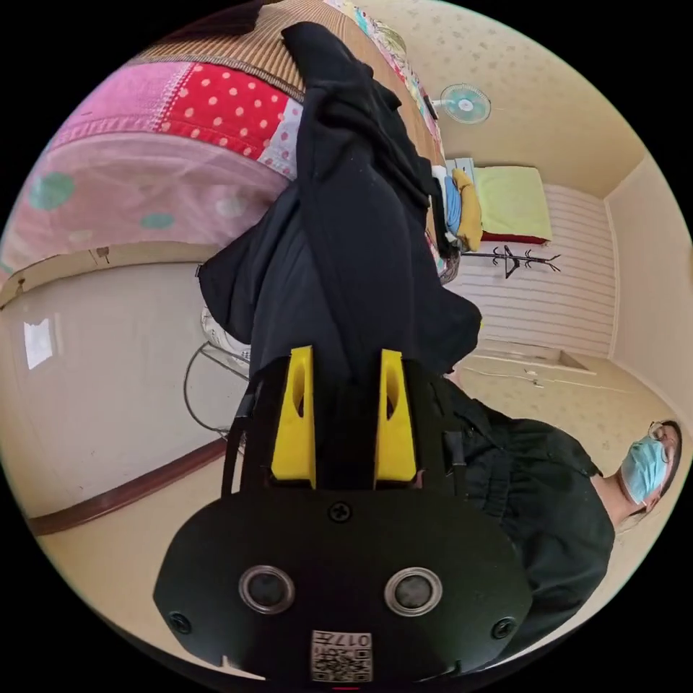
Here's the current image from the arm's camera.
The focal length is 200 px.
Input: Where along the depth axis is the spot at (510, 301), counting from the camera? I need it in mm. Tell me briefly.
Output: The distance from the camera to the spot at (510, 301) is 2253 mm.
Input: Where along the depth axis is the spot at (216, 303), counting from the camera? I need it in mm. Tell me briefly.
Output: The distance from the camera to the spot at (216, 303) is 439 mm.
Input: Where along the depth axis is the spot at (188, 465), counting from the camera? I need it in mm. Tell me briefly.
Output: The distance from the camera to the spot at (188, 465) is 637 mm.
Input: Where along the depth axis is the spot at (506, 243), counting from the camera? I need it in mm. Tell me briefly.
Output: The distance from the camera to the spot at (506, 243) is 2007 mm.
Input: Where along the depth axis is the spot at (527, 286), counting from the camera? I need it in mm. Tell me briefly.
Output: The distance from the camera to the spot at (527, 286) is 2056 mm.
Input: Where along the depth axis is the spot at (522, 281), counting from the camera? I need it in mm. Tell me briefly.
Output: The distance from the camera to the spot at (522, 281) is 2075 mm.
